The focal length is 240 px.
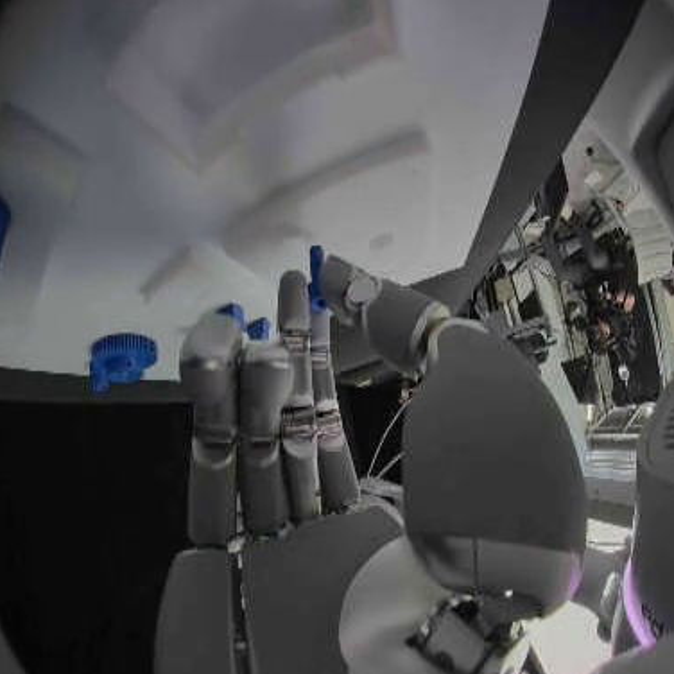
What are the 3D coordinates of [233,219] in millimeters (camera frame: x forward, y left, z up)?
(112, 52, 48)

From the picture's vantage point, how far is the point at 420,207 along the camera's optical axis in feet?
0.445

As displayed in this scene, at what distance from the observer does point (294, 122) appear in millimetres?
78

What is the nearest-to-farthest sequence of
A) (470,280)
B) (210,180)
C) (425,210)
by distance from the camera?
1. (210,180)
2. (425,210)
3. (470,280)

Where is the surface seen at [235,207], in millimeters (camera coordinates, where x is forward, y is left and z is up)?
(106, 49, 50)

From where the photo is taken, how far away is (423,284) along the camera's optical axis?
0.256 metres

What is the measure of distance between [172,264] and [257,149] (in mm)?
76

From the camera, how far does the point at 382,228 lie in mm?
145

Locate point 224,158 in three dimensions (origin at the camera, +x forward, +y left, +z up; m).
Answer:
(0.084, 0.046, 0.059)

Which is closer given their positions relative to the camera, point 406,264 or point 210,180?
point 210,180

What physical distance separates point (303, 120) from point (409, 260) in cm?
14.2

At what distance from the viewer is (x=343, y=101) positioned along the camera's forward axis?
75 millimetres

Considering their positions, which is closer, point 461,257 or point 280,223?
point 280,223

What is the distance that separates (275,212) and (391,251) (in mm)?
95

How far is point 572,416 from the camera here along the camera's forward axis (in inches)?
77.32

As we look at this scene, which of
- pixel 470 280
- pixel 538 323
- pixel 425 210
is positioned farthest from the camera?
pixel 538 323

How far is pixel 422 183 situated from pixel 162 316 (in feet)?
0.627

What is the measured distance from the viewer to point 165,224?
9.8cm

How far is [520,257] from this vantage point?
105.5 centimetres

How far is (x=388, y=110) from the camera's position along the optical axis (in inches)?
3.15

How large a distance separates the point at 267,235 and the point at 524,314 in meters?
1.705

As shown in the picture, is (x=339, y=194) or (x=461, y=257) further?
(x=461, y=257)

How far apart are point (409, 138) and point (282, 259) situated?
90 mm
